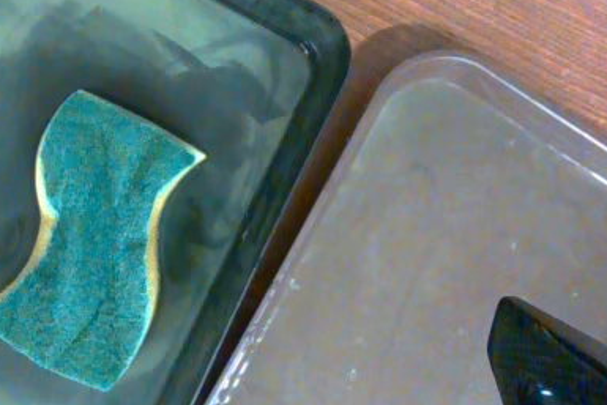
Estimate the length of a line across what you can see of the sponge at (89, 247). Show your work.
Real span ~ 11.4 cm
Opposite edges: (47, 369), (136, 115)
Span in the image = sqrt((136 - 47)**2 + (369 - 115)**2) = 269 px
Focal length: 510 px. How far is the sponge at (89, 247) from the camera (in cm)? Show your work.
Distance from the camera = focal length * real span / span in the image = 510 * 11.4 / 269 = 21.6 cm
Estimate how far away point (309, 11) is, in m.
0.253
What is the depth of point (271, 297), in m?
0.264
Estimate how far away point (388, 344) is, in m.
0.273
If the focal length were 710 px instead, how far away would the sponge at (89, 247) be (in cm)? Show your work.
Distance from the camera = focal length * real span / span in the image = 710 * 11.4 / 269 = 30.1 cm
